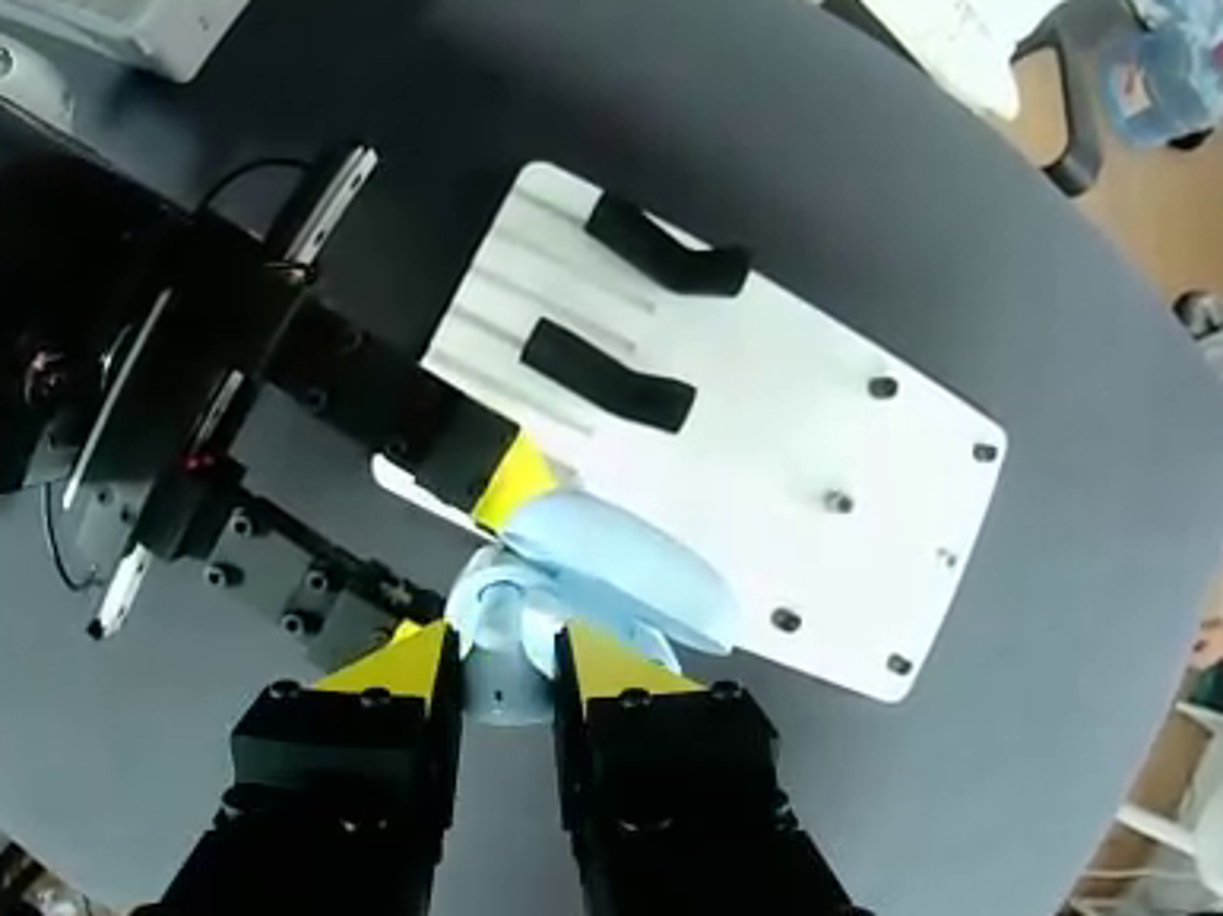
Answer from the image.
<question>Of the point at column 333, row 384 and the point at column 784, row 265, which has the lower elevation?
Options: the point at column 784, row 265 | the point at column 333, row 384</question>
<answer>the point at column 784, row 265</answer>
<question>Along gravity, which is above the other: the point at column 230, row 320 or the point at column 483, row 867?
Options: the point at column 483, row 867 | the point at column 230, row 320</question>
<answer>the point at column 230, row 320</answer>
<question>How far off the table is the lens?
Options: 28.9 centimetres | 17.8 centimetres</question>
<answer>28.9 centimetres</answer>
